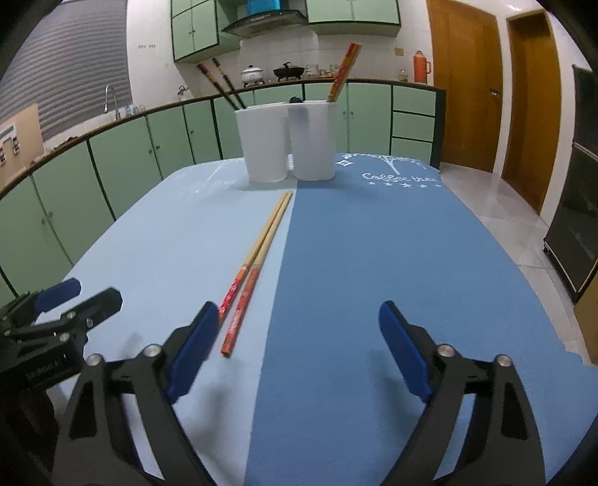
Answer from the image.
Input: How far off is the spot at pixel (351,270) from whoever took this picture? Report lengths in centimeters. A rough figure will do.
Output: 19 cm
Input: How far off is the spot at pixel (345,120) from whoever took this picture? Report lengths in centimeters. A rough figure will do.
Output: 170 cm
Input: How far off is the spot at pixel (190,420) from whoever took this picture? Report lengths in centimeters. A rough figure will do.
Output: 9 cm
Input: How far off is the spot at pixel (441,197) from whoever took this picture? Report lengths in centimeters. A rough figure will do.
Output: 29 cm
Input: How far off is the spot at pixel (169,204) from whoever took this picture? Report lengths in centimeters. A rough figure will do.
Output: 33 cm
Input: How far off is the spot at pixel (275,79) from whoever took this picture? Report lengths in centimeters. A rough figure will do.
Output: 203 cm
